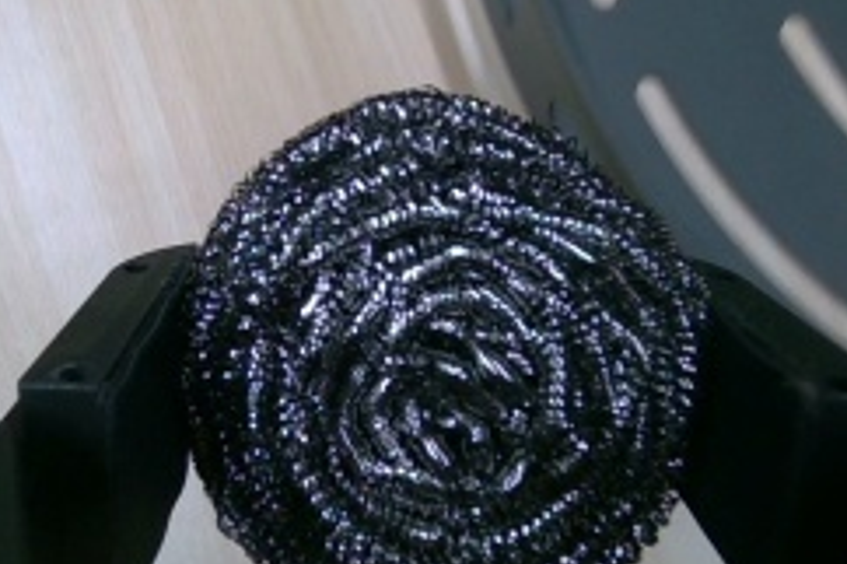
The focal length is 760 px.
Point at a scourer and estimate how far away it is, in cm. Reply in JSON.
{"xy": [449, 310], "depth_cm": 7.2}
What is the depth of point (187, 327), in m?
0.08
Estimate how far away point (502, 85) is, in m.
0.19
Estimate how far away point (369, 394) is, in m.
0.07
